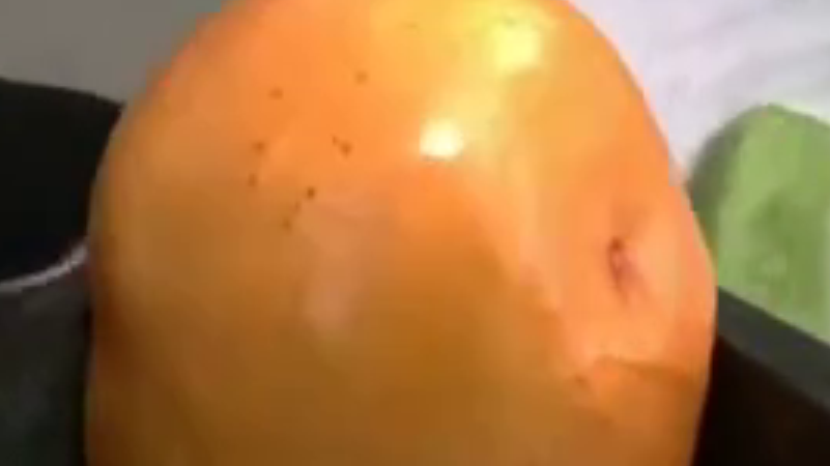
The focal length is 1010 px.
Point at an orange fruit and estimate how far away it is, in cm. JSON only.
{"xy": [399, 337], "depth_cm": 7.8}
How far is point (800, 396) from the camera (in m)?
0.079
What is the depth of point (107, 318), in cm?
8.9
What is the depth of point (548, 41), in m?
0.088
